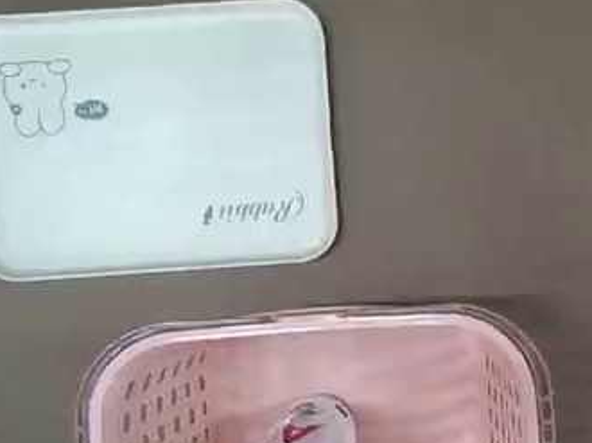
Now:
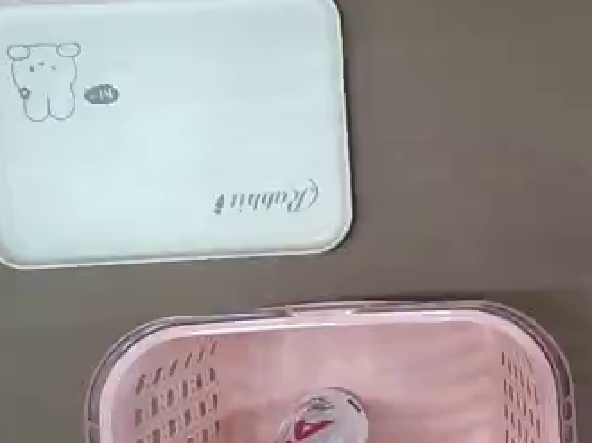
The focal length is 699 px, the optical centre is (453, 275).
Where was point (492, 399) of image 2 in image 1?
[477, 402]
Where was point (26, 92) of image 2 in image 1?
[17, 108]
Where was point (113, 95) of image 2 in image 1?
[103, 111]
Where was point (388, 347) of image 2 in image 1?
[374, 353]
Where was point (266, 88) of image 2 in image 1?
[252, 102]
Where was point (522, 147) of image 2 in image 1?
[503, 157]
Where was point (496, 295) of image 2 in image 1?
[477, 300]
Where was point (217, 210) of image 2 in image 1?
[206, 221]
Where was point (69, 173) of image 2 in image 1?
[59, 186]
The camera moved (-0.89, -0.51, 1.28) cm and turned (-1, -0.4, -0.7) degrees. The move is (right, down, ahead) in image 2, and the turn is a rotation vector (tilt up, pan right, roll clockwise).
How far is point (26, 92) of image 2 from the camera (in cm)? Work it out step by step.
Same point in image 1: (17, 108)
Lens distortion: small
With the camera's turn undone = (17, 108) rotated by (1, 0.4, 0.7) degrees = (24, 91)
Shift in x = 24 − 26 = -2 px, too small to triangulate
Depth by eye ≈ 57.1 cm
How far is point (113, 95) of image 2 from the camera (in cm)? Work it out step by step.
Same point in image 1: (103, 111)
Lens distortion: small
With the camera's turn undone = (103, 111) rotated by (1, 0.4, 0.7) degrees = (110, 94)
Shift in x = 110 − 113 = -3 px, too small to triangulate
Depth by eye ≈ 57.2 cm
